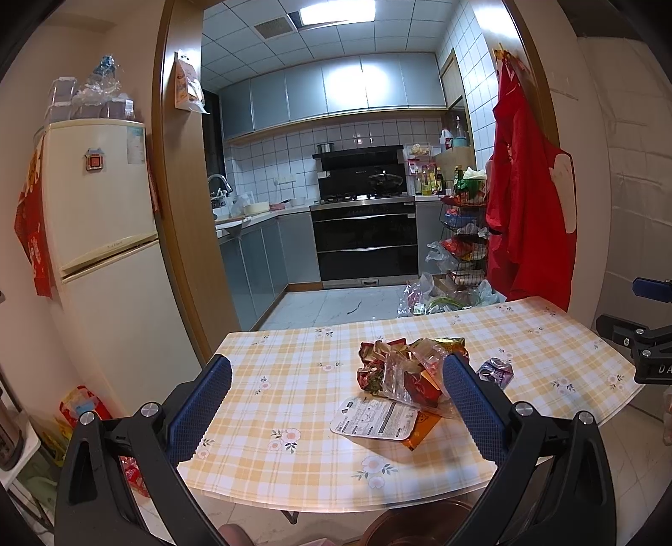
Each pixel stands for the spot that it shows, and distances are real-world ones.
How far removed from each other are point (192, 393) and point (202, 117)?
10.086ft

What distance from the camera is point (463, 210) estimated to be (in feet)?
4.96

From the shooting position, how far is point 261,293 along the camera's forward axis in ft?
6.20

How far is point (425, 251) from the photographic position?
2176 mm

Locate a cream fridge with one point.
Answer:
(99, 236)

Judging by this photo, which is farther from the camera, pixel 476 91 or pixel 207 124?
pixel 207 124

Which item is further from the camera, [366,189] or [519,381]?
[366,189]

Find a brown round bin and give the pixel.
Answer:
(417, 523)

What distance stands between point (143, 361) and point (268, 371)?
1.812 feet

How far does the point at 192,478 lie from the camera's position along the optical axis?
31.3cm

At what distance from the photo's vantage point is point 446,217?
160.4 cm

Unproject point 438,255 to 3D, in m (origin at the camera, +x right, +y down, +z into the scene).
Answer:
(0.718, -0.128, 1.735)

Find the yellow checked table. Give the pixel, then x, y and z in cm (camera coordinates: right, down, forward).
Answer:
(293, 380), at (-10.4, 26.5, 60.2)

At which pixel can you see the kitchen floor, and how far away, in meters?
(372, 303), 2.059 meters

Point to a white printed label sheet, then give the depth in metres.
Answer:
(374,420), 0.434 metres

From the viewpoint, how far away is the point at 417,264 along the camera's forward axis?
2273mm

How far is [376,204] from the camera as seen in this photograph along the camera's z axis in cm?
213.2

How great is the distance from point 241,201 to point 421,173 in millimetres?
1812

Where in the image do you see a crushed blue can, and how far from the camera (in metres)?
(496, 371), 0.490 metres

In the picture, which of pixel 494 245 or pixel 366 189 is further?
pixel 366 189

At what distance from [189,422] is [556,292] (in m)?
1.07

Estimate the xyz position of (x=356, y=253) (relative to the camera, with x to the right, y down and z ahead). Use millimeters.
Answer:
(186, -177, 2315)

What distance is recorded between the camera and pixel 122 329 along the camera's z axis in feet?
2.17
